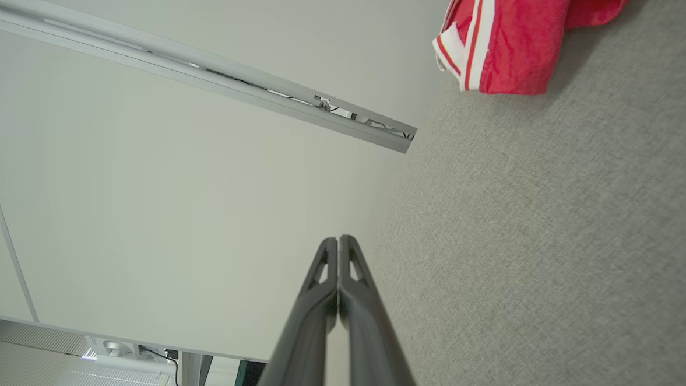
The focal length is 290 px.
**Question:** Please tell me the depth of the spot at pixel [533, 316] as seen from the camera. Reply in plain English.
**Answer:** The depth is 151 mm.

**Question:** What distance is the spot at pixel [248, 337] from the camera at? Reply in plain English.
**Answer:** Looks like 975 mm.

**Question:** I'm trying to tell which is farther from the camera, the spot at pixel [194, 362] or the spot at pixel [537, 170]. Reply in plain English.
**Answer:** Probably the spot at pixel [194, 362].

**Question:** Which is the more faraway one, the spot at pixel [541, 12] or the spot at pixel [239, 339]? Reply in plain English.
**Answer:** The more distant is the spot at pixel [239, 339].

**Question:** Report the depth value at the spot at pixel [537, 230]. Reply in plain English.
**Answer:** Estimated at 162 mm.

